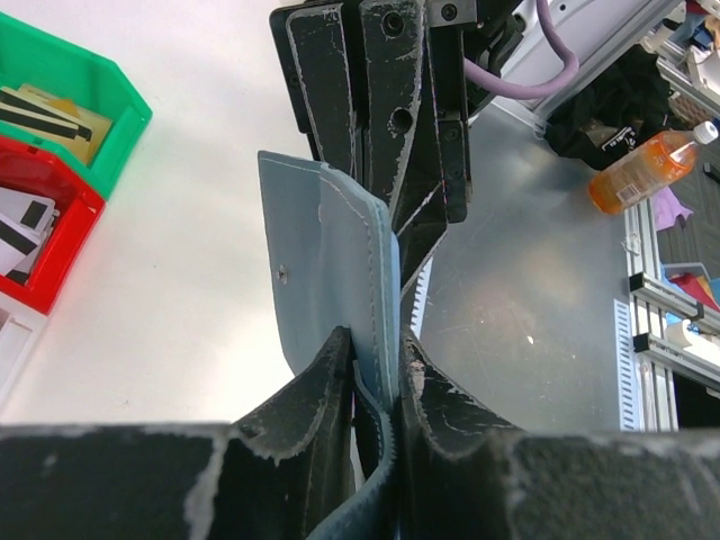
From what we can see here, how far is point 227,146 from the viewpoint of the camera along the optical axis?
585 mm

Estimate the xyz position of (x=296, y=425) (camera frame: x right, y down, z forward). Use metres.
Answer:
(-0.010, 0.024, 0.076)

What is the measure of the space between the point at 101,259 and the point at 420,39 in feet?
1.36

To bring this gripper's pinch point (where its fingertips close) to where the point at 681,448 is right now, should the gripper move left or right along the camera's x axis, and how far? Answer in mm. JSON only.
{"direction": "right", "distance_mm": 18}

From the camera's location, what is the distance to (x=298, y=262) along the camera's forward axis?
6.39 inches

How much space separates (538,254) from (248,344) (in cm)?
46.6

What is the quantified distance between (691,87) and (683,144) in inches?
25.49

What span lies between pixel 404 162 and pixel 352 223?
0.07 meters

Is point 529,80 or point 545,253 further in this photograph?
point 529,80

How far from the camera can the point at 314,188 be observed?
0.452ft

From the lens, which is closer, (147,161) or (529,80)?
(147,161)

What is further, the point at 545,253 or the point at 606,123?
the point at 606,123

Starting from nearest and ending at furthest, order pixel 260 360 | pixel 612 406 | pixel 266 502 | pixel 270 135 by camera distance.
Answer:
pixel 266 502 → pixel 260 360 → pixel 270 135 → pixel 612 406

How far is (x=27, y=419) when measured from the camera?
1.326 feet

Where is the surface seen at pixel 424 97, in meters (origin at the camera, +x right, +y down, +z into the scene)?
(0.026, -0.068, 0.190)

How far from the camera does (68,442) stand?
0.114 feet

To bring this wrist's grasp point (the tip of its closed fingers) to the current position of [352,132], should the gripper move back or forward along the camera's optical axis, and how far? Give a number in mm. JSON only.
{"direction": "forward", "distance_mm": 32}

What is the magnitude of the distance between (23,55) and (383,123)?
47.5 centimetres

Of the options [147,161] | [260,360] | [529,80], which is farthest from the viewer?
[529,80]

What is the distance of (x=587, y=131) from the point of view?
2.747ft

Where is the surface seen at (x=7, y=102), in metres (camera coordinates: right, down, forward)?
(-0.347, -0.165, 0.489)

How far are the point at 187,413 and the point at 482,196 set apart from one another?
0.51 m

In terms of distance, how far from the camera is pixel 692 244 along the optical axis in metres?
2.64

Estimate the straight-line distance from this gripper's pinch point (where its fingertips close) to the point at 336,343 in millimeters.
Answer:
29

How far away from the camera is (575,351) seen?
2.263ft

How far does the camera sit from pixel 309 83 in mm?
182

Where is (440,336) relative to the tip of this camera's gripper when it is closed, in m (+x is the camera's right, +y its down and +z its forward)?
(0.096, 0.064, 0.454)
